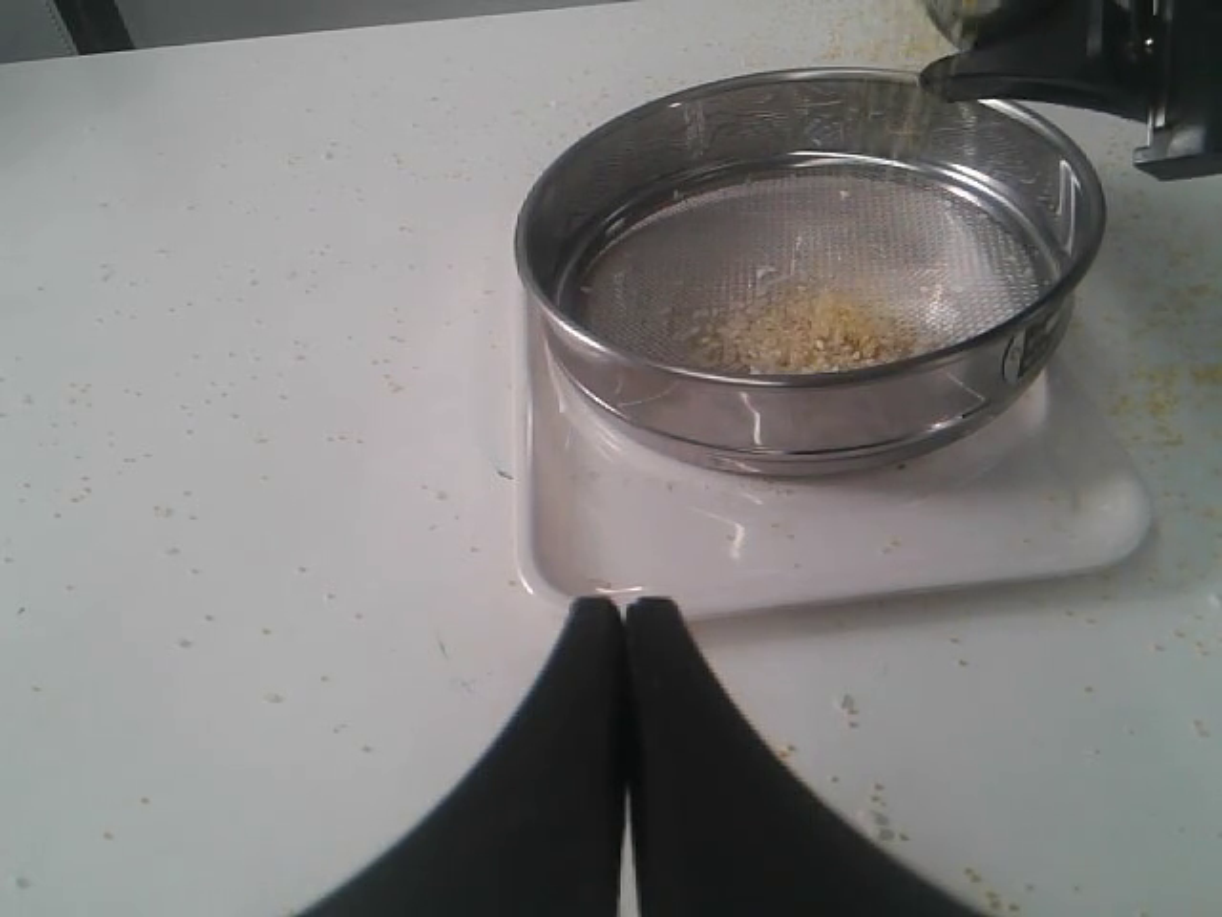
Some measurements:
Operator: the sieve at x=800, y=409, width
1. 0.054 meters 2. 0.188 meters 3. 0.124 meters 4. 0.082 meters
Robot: 2
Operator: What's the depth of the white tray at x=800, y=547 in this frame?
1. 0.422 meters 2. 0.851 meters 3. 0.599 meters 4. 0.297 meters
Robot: 4
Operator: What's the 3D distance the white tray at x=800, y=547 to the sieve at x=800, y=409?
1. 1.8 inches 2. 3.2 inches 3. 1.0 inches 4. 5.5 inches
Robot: 1
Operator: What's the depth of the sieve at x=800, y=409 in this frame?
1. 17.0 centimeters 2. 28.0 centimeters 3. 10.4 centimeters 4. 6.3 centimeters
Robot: 2
